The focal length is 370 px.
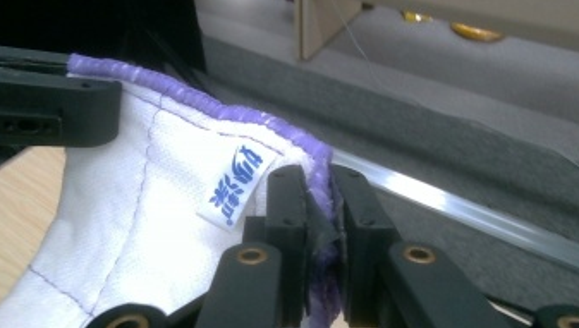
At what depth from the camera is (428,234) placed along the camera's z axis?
3.670ft

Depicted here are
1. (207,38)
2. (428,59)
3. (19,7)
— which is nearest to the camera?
(19,7)

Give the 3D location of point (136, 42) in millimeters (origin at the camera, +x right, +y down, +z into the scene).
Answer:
(-578, -460, 1395)

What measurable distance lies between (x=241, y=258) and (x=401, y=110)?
1505 millimetres

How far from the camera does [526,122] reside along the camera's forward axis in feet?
4.685

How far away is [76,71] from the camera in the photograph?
113 mm

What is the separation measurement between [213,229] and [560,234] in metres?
1.295

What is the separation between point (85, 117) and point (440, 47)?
6.363 ft

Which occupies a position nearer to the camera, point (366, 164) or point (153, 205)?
point (153, 205)

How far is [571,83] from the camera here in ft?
5.216

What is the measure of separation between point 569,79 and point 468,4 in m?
0.715

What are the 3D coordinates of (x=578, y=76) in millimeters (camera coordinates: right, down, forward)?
(1229, -373, 1627)

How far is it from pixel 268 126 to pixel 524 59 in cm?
199.9

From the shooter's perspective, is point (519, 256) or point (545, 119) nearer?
point (519, 256)

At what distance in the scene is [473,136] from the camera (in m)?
1.382

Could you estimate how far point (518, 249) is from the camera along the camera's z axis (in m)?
1.078

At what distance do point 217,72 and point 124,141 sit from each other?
5.439 ft

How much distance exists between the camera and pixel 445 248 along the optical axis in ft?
3.555

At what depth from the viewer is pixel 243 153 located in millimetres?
106

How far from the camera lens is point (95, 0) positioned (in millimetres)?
1215

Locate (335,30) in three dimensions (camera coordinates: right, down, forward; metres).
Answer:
(0.224, -0.652, 1.834)

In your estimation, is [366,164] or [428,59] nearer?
[366,164]

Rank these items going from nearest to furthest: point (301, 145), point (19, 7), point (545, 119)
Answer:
point (301, 145)
point (19, 7)
point (545, 119)
